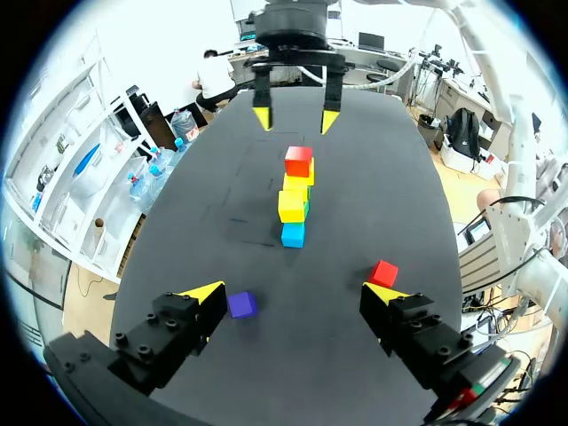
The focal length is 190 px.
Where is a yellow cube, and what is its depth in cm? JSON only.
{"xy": [290, 200], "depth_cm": 22.6}
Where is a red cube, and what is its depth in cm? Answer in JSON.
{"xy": [298, 155], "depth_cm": 22.4}
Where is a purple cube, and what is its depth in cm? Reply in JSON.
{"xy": [241, 302], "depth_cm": 22.4}
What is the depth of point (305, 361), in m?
0.198
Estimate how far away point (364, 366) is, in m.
0.183
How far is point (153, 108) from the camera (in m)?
1.206
